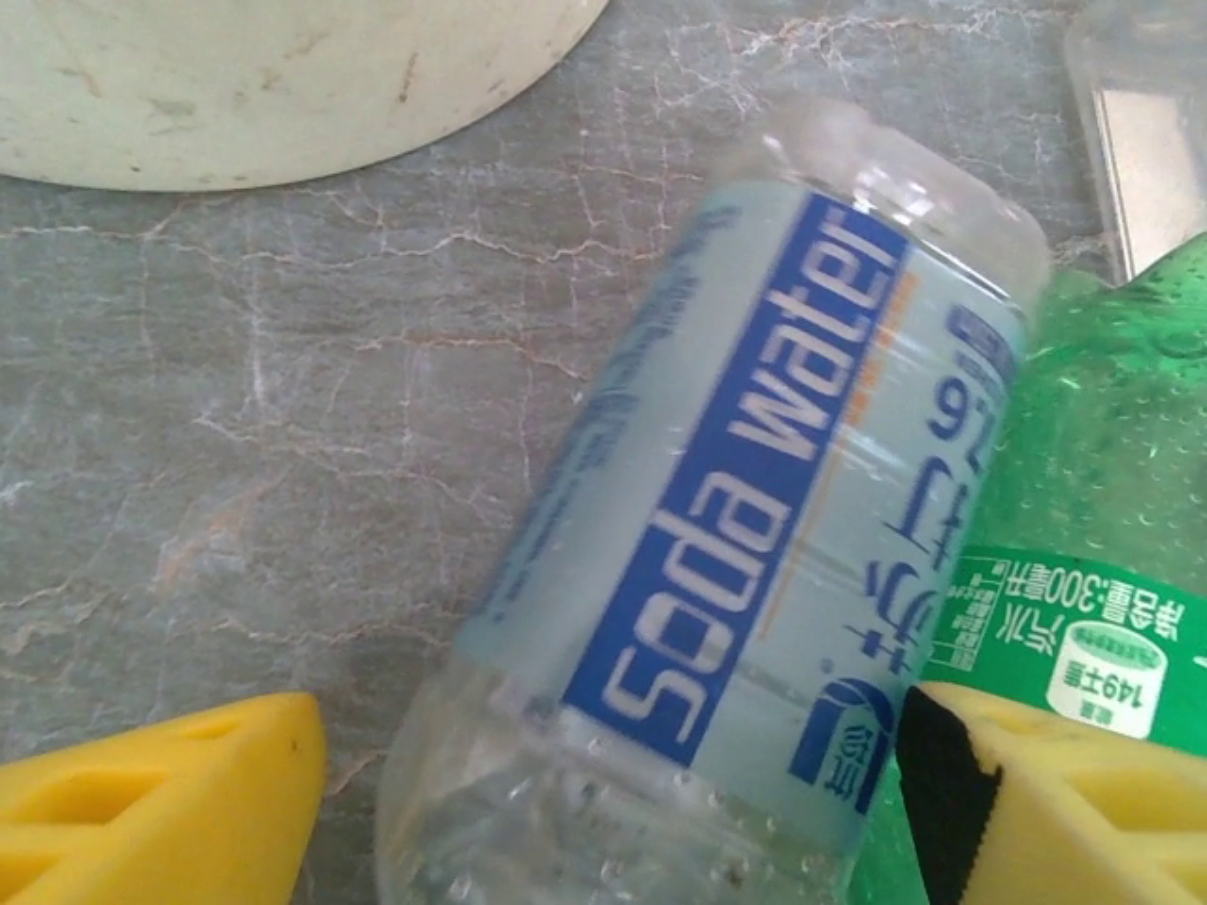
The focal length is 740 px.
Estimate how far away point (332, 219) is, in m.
0.15
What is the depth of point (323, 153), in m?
0.14
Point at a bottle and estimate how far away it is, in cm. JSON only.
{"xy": [655, 721], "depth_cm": 7.9}
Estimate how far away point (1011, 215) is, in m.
0.11
